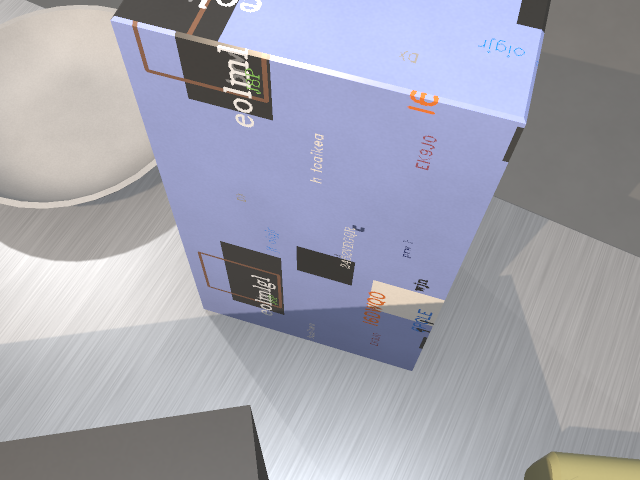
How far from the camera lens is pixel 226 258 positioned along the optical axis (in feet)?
0.781

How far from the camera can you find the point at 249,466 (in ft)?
0.318

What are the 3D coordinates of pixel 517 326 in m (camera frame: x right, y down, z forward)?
(0.084, 0.037, 0.290)

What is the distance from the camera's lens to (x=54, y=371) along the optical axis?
10.88 inches

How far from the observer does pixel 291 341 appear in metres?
0.285

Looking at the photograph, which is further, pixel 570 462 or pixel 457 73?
pixel 570 462

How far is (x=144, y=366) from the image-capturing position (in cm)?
27.8

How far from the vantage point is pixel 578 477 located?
0.225m

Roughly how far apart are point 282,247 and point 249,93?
7.2 cm

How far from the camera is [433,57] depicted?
0.144m

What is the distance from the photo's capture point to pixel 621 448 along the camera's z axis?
26.7 centimetres

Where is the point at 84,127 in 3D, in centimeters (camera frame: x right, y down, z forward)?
(-11.4, -5.4, 33.0)

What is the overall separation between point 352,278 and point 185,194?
0.060m

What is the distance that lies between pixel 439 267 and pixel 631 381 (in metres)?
0.134

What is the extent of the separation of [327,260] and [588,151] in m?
1.155

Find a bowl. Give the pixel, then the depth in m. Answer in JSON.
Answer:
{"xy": [66, 110], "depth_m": 0.335}

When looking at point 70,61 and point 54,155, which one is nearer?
point 54,155

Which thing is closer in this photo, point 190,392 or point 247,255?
point 247,255
